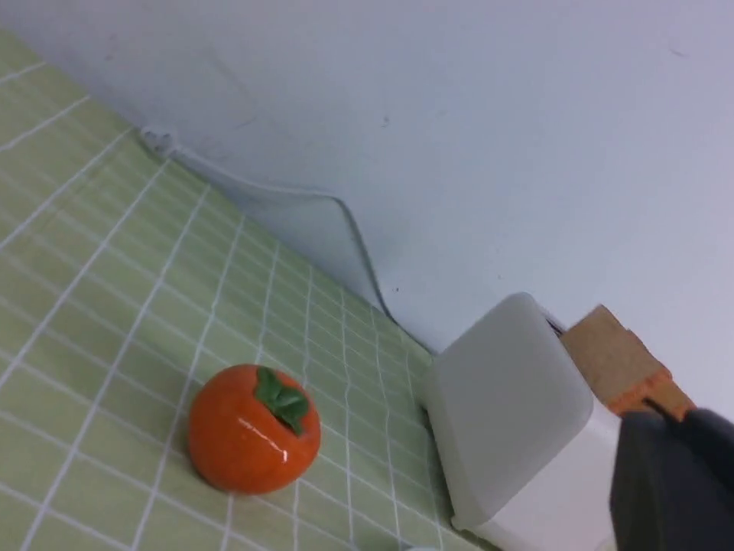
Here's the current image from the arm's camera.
Guess how far point <104, 167> is from the lens. (in cm) Answer: 61.8
How long would a straight line from point <115, 486> to point <128, 69> be in cm? Answer: 50.8
So how much further back is point <648, 262> than point <200, 256>, then in cm? Answer: 24.1
Between point <648, 262> and point <104, 167>, what's the distance in cm? Answer: 63.6
How far does point <63, 53> sit from point <252, 380> in cm? Answer: 48.8
Of point <128, 69> and point <252, 380>, which is a longer way from the camera? Answer: point <128, 69>
For this image, is the camera closer to point <63, 53> or not, when compared with point <115, 486>? Answer: no
